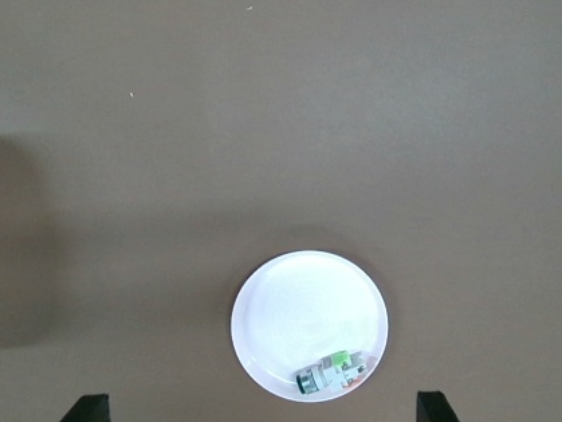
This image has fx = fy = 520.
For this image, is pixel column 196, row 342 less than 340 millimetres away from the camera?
no

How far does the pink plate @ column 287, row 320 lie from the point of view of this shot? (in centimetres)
Roughly 62.1 centimetres.

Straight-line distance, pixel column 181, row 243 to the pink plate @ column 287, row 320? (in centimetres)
I'd say 15.5 centimetres.

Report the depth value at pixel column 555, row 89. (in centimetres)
Pixel column 555, row 89 sits about 57.8 centimetres away.

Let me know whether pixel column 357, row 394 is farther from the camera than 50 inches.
no

